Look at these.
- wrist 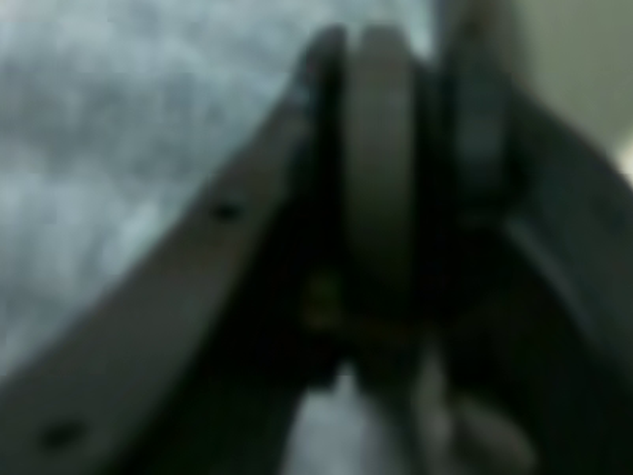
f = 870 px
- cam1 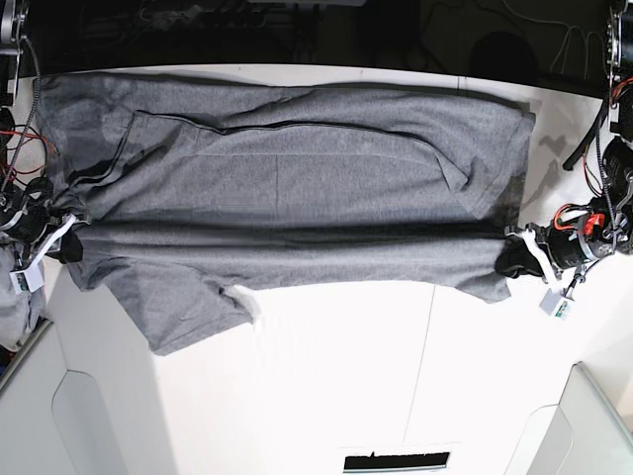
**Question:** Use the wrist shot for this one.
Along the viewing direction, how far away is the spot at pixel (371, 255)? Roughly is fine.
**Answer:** The picture puts the spot at pixel (371, 255) at a depth of 4 inches.

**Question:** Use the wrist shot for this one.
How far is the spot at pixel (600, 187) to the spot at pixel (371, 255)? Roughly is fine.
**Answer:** Measured point to point, the spot at pixel (600, 187) and the spot at pixel (371, 255) are 1 inch apart.

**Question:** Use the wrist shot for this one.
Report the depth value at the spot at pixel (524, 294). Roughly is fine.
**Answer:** From where the picture was taken, the spot at pixel (524, 294) is about 3 inches away.

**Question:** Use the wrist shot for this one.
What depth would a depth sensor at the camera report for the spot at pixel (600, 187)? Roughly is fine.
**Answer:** In camera coordinates, the spot at pixel (600, 187) has a depth of 3 inches.

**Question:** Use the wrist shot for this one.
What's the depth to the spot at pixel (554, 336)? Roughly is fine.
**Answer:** Looking through the camera, the spot at pixel (554, 336) is about 3 inches away.

